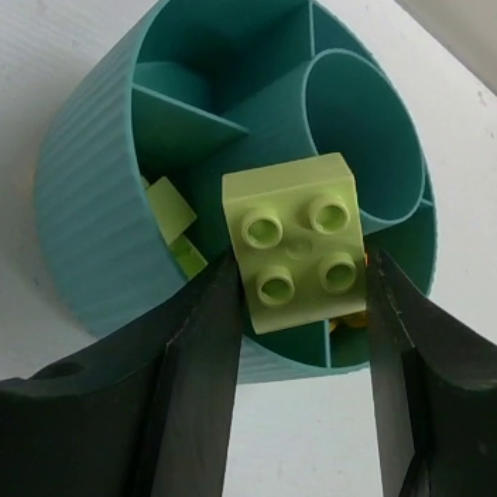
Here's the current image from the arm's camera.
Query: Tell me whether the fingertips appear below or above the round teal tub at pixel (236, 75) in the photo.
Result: below
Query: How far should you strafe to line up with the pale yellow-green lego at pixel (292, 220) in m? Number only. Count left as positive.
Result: 0.003
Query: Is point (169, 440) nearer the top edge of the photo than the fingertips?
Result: no
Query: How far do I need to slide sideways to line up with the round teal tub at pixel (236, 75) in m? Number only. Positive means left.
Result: 0.036
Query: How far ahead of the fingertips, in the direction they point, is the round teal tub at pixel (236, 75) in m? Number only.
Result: 0.129
